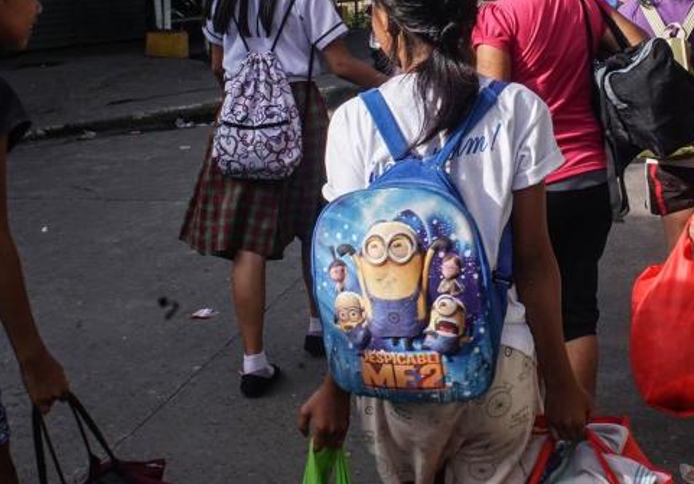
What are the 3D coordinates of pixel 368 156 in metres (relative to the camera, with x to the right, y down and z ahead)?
(0.04, -0.16, 2.34)

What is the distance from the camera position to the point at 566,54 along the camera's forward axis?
3.65 m

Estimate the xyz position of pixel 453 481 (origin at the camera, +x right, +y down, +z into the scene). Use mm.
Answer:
(215, 481, 2466)

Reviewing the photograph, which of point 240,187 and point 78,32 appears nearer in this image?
point 240,187

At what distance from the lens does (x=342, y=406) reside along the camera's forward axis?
244 cm

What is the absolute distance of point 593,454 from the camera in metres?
2.41

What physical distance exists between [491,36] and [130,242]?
3741 millimetres

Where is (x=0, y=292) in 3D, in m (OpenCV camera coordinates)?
(-0.70, 0.10, 2.54)

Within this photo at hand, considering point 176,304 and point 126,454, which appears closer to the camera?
point 126,454

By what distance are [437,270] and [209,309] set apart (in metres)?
3.65

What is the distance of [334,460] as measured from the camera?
100 inches

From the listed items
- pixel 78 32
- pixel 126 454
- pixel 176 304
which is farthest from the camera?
pixel 78 32

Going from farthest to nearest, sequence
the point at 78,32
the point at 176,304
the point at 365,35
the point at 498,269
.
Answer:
the point at 365,35 > the point at 78,32 > the point at 176,304 > the point at 498,269

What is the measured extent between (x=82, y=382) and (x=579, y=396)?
2.88m

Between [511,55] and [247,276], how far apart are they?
143cm

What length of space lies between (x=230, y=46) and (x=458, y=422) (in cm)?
243

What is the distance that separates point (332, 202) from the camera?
7.38ft

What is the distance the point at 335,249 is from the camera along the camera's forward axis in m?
2.19

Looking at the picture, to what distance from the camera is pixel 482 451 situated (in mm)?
2409

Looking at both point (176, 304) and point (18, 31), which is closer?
point (18, 31)

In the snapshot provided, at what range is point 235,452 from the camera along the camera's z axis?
13.7ft

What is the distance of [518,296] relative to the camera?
2422 mm

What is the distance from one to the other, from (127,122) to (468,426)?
891 centimetres
